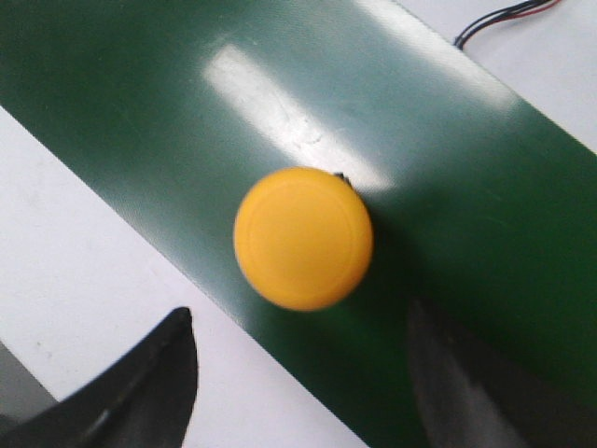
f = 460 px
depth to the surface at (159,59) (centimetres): 20.8
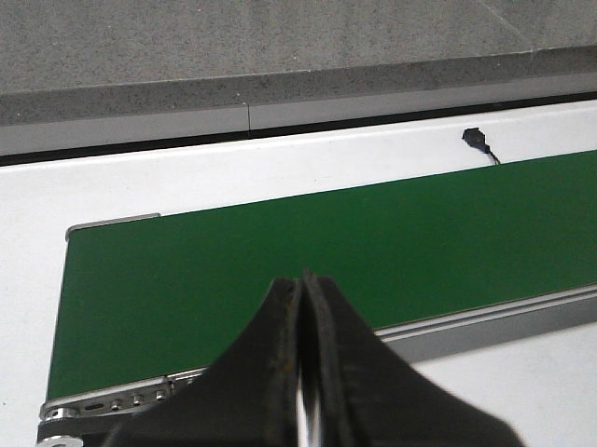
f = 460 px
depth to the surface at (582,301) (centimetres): 38.2
